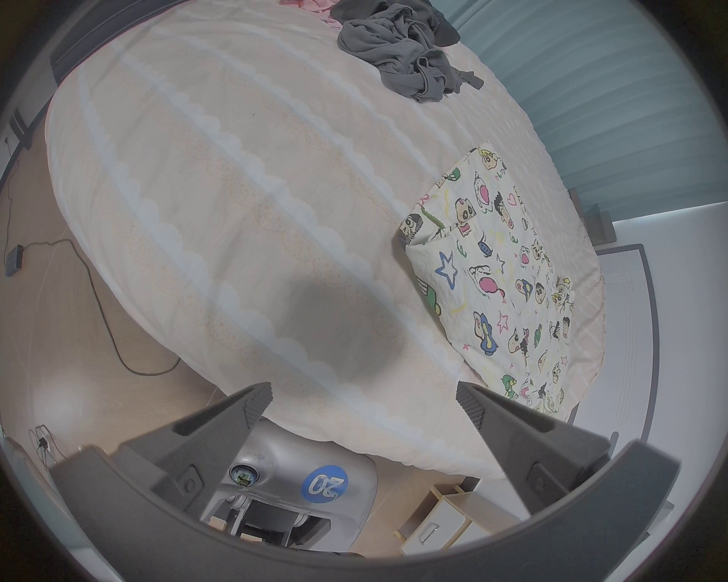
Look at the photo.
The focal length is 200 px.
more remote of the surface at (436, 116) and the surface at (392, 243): The surface at (436, 116).
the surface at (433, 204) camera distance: 18 cm.
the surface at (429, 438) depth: 17 cm.
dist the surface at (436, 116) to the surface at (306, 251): 29 cm.
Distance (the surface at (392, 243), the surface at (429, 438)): 20 cm.
